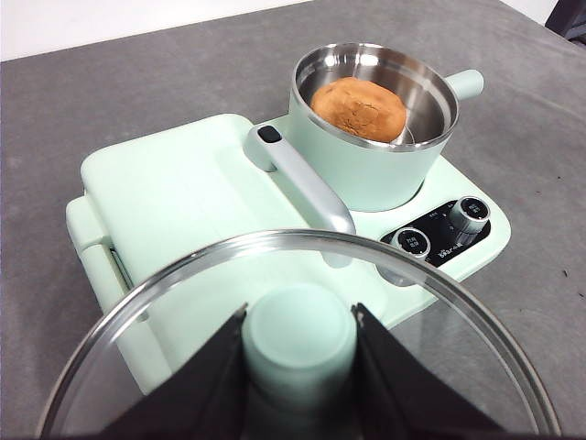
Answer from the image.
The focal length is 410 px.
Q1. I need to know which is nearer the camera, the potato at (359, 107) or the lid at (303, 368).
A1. lid

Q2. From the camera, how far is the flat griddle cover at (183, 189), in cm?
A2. 35.1

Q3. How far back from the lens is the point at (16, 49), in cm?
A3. 56.1

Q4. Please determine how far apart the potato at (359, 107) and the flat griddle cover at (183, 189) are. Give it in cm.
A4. 17.3

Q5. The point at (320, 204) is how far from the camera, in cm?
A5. 31.5

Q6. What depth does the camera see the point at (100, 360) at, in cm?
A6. 14.6

